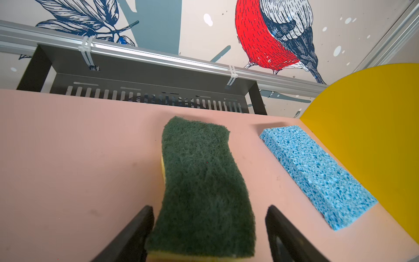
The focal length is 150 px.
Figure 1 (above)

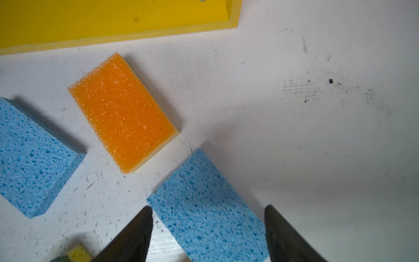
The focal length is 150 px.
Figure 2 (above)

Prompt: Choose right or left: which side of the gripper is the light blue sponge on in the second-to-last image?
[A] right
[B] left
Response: [A]

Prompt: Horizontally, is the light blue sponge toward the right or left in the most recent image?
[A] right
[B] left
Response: [B]

